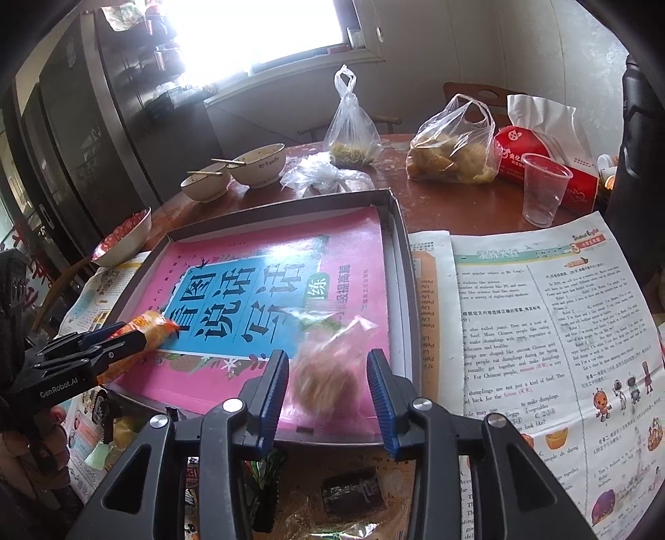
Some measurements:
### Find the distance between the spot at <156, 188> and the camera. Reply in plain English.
The spot at <156, 188> sits about 77.1 cm away.

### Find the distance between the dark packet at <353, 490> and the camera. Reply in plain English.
The dark packet at <353, 490> sits about 9.3 cm away.

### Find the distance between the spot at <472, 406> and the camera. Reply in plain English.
The spot at <472, 406> sits about 12.6 cm away.

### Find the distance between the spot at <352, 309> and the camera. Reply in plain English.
The spot at <352, 309> sits about 18.3 cm away.

